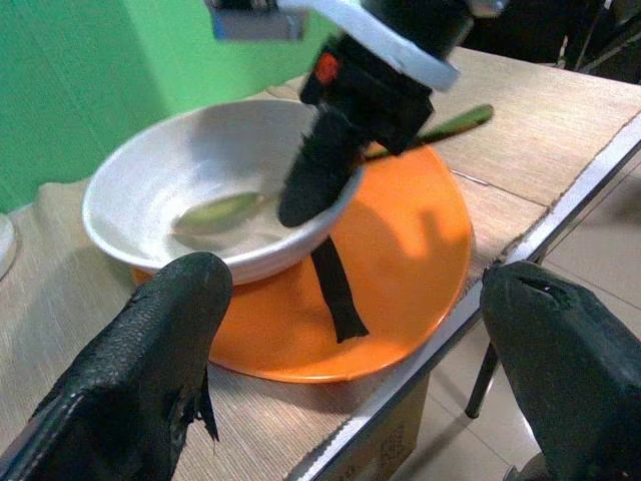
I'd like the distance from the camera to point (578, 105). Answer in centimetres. It's roughly 37.9 centimeters from the lens.
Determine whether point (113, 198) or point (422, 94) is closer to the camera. Point (422, 94), I think.
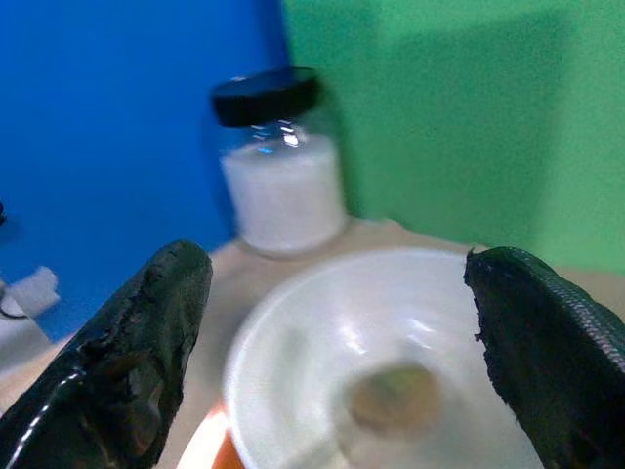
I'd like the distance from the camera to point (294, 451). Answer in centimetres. It's roughly 18.7 centimeters from the lens.
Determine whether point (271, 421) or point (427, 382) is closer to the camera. Point (271, 421), I think.
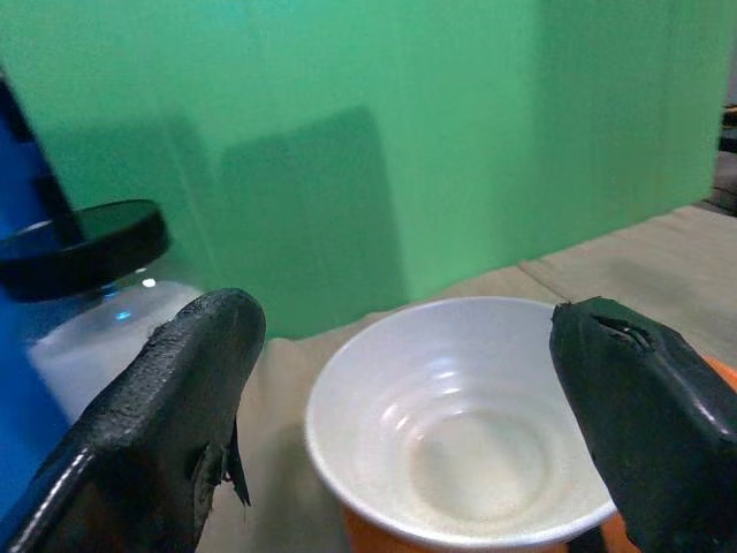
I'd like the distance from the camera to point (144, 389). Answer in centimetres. It's roughly 6.3 centimeters from the lens.
